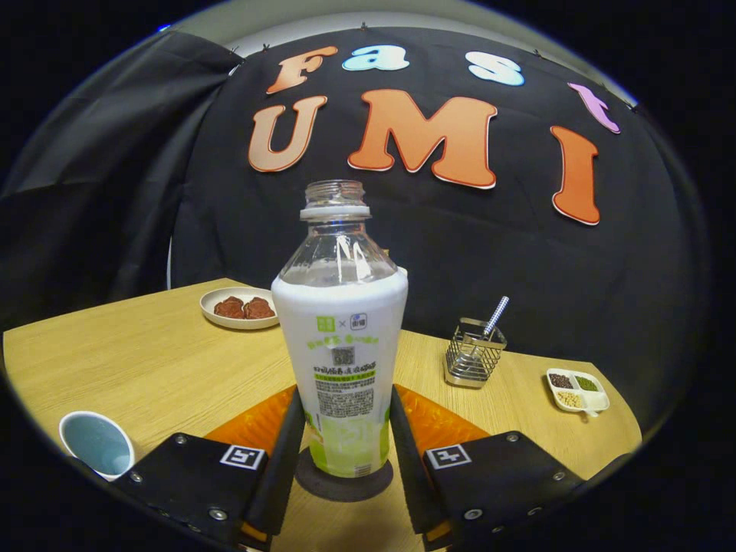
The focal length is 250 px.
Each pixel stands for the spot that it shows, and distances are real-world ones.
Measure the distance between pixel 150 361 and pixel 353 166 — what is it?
592 mm

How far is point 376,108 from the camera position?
1.669 ft

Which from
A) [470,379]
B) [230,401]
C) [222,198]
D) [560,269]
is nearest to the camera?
[230,401]

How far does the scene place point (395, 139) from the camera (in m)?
0.505

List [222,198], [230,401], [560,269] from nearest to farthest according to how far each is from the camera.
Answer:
[230,401] → [560,269] → [222,198]

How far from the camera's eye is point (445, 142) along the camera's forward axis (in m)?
0.471

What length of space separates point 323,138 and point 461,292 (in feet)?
1.841

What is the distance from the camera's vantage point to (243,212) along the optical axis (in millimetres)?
706

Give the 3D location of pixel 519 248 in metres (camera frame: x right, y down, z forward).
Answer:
(0.324, -0.071, 0.465)

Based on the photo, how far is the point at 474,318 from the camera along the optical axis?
517 mm

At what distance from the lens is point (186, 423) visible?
136 millimetres

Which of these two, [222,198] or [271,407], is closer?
[271,407]

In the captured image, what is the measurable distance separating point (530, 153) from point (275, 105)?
781 millimetres

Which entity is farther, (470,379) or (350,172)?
(350,172)

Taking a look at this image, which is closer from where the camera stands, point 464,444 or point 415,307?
point 464,444

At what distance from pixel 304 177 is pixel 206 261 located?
514 millimetres

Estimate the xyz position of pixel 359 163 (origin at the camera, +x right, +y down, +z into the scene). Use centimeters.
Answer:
(-1.4, -30.6, 54.4)

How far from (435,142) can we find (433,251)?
290mm

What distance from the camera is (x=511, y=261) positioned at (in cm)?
47.5

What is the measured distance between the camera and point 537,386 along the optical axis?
0.869 feet

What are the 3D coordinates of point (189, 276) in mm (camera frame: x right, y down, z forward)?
(-707, -6, 823)

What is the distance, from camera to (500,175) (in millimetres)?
451

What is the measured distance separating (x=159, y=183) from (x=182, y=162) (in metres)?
0.150
